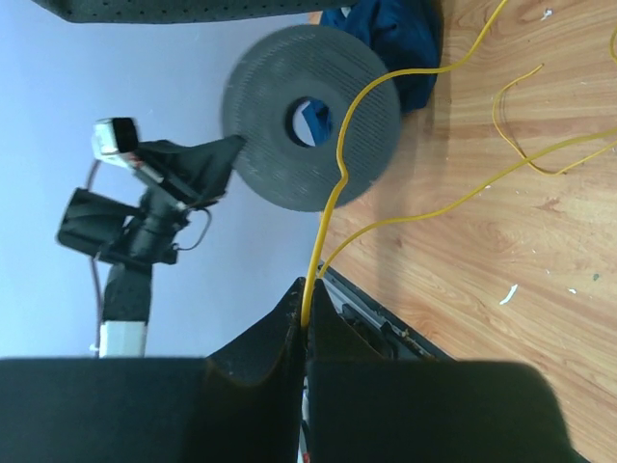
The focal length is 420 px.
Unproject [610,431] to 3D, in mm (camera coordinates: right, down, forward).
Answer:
(231, 153, 304)

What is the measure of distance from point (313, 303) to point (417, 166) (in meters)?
0.437

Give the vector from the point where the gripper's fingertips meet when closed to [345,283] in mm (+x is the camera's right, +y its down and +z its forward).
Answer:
(72, 81, 653)

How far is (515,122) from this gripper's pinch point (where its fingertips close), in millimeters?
300

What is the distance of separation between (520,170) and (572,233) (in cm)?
7.4

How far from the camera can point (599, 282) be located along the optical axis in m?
0.299

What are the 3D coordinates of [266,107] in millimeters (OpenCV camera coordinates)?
(-44, -132, 444)

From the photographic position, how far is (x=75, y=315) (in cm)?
86.0

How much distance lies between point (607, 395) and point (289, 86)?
15.38 inches

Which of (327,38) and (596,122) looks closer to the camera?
(596,122)

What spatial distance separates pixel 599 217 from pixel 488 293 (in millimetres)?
148

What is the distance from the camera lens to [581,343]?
31.9 centimetres

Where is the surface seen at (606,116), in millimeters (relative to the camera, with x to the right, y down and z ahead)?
(210, -81, 279)

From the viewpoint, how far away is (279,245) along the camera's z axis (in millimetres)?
965

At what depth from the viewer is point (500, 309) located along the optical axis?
403 mm

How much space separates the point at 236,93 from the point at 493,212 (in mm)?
293

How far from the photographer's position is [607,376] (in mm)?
301

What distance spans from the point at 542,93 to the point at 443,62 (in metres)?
0.141

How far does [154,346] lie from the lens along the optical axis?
92.0cm

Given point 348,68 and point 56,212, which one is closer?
point 348,68

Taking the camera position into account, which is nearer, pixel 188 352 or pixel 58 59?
pixel 58 59

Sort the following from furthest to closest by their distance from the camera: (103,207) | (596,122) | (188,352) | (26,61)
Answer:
(188,352)
(26,61)
(103,207)
(596,122)

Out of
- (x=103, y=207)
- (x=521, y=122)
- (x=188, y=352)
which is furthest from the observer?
(x=188, y=352)

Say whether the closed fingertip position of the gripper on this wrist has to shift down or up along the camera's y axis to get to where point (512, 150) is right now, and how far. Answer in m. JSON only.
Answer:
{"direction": "up", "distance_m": 0.091}

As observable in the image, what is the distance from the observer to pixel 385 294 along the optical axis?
0.645m

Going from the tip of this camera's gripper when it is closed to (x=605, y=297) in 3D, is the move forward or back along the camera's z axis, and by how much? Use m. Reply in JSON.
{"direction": "forward", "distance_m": 0.146}

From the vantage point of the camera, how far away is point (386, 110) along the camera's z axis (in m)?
0.431
